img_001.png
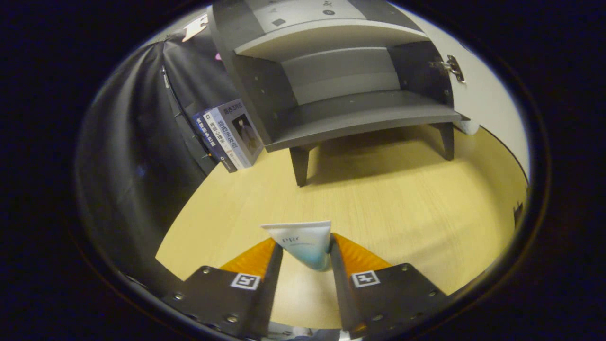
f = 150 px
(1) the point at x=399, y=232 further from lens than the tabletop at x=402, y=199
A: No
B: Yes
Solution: A
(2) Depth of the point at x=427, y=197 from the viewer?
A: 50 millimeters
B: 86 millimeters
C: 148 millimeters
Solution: C
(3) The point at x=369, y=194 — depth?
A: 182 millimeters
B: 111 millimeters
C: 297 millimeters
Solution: A
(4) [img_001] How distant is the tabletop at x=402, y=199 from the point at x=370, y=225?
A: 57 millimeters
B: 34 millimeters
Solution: A
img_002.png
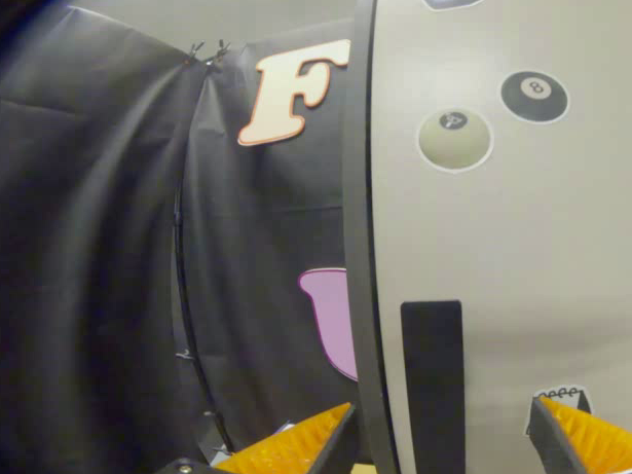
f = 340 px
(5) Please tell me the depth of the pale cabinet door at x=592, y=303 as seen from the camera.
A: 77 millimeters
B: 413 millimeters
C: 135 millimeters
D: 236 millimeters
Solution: C
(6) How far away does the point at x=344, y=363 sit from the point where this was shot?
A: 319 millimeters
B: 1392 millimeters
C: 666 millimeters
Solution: C
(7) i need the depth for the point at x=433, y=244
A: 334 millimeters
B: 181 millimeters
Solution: B
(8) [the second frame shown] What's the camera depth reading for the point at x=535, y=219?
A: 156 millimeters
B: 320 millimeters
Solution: A
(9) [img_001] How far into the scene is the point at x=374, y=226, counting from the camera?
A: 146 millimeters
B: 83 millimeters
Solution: A
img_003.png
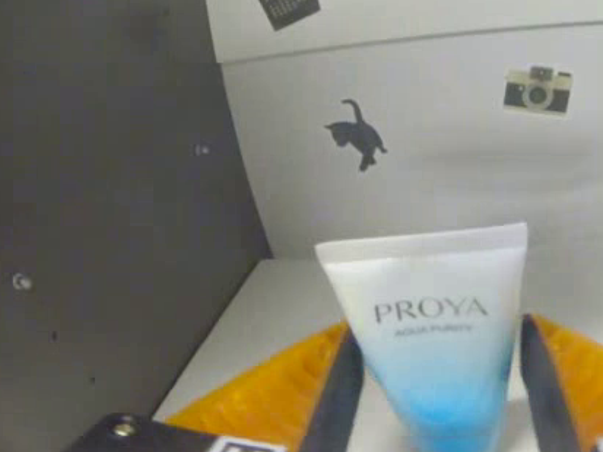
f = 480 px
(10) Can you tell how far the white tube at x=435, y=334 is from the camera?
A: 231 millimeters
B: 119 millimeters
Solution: B
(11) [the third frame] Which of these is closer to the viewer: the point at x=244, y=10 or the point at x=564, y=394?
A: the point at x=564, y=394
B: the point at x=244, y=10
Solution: A
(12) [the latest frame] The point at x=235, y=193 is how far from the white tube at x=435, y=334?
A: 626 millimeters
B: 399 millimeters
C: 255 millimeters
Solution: C
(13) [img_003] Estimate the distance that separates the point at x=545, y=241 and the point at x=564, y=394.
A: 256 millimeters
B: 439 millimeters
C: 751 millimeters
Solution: A
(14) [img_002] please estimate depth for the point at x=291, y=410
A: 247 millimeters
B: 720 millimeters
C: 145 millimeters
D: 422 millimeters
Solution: B
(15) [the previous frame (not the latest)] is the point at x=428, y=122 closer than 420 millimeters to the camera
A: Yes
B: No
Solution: A
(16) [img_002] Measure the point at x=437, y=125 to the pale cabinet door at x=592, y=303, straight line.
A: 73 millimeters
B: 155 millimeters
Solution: B
